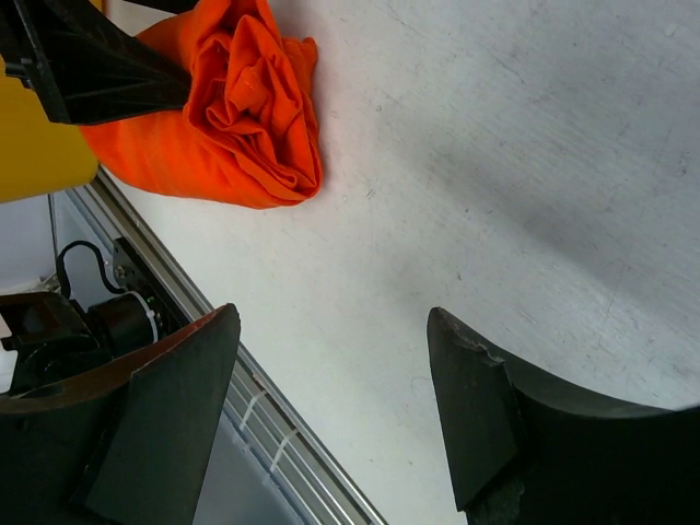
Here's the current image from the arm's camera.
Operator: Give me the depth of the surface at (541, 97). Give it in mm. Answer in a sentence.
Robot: The camera sees the surface at (541, 97) at a depth of 168 millimeters.
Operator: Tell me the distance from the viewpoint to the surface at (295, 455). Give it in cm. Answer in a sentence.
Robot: From where the picture was taken, the surface at (295, 455) is about 38.5 centimeters away.
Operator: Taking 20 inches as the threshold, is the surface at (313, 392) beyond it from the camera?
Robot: No
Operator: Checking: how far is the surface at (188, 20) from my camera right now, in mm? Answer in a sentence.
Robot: From the lens, the surface at (188, 20) is about 223 millimeters away.
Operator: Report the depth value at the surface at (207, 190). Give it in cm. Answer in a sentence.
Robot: Measured from the camera, the surface at (207, 190) is 27.1 centimeters away.
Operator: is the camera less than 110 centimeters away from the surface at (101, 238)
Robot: Yes
